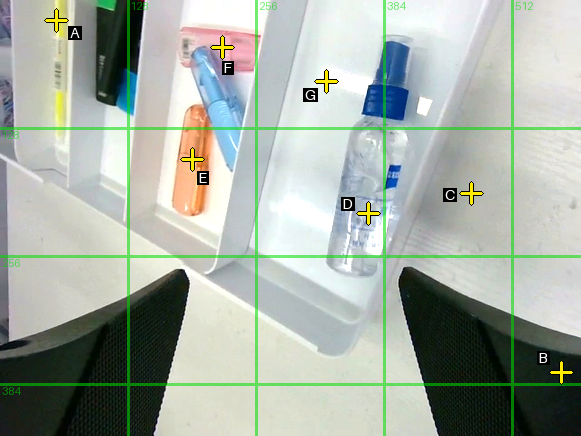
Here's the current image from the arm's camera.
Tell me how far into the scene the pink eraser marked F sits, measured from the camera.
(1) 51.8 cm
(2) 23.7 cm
2
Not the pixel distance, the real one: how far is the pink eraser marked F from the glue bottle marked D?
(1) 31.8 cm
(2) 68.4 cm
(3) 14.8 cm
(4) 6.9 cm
3
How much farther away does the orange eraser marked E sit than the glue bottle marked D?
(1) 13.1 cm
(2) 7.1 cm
2
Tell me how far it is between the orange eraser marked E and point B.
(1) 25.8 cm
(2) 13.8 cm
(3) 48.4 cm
1
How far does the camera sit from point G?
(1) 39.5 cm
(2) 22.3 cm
2
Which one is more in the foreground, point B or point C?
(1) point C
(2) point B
2
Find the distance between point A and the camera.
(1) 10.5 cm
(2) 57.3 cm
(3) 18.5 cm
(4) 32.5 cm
4
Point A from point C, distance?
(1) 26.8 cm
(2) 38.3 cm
2
